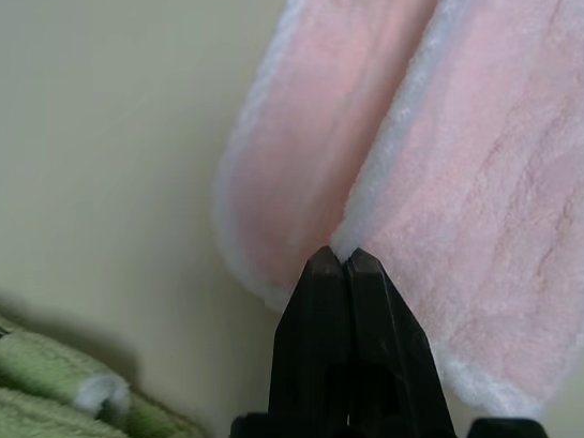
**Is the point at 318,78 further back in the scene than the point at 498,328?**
Yes.

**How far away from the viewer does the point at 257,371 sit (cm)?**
About 16.3 centimetres.

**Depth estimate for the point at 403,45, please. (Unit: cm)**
Maybe 15.3 centimetres.

